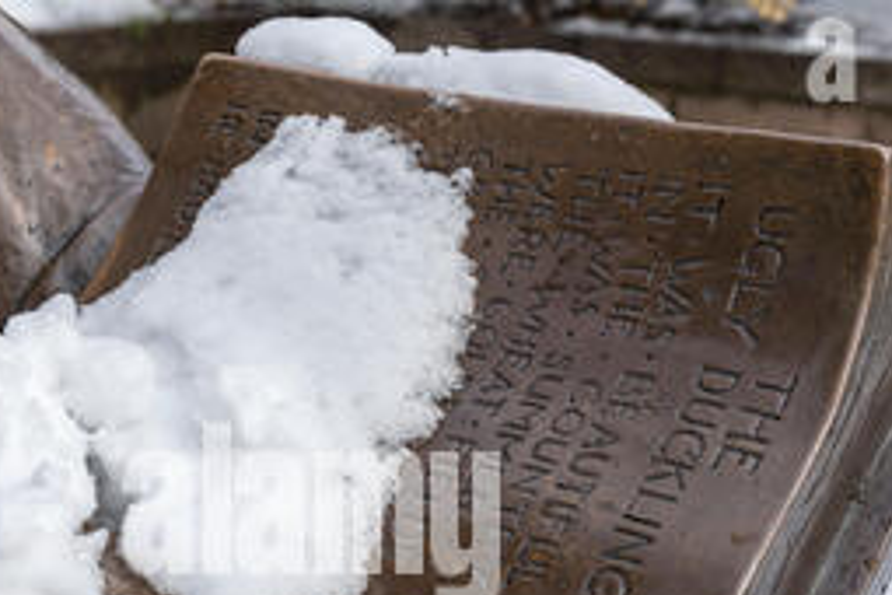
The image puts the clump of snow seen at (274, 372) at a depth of 1.89 m.
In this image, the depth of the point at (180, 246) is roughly 2.02 m.
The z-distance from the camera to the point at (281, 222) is 1.97 m.
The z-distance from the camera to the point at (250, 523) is 1.82 m.
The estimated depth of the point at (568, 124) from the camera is 1.92 m.
